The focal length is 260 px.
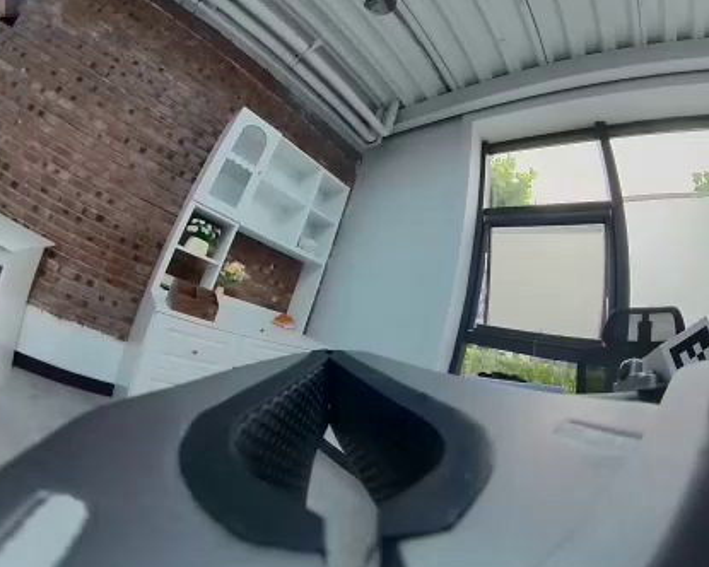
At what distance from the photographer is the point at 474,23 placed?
1144mm

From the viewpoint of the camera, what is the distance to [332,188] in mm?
1950

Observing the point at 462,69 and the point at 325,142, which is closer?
the point at 462,69

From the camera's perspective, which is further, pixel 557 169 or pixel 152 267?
pixel 557 169

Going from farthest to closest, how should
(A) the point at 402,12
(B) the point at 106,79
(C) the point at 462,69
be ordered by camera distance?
1. (C) the point at 462,69
2. (A) the point at 402,12
3. (B) the point at 106,79

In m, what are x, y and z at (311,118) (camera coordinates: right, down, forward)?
(-0.363, -1.456, 1.955)

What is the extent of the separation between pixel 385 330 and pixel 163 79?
7.397 feet

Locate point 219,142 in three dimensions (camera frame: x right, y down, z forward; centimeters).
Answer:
(-82.5, -83.9, 128.1)

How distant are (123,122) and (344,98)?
1.66 metres

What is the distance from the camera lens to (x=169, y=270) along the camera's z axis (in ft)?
4.49

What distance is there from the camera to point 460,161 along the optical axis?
1.76 metres

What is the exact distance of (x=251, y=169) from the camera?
133.6cm

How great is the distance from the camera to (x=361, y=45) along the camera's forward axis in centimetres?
150.6

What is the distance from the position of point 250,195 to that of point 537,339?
1.95m

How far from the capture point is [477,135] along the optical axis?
1.81m

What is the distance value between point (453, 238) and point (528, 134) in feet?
3.90

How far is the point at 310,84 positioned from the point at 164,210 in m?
1.45

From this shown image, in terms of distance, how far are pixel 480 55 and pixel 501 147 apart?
30.94 inches

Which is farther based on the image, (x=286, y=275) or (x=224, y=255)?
(x=286, y=275)

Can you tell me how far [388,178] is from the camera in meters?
2.19

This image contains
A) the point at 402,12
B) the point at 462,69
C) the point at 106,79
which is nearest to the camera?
the point at 106,79

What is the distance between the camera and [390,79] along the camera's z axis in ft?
5.96

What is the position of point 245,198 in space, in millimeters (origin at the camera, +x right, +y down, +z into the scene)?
(-632, -475, 1343)
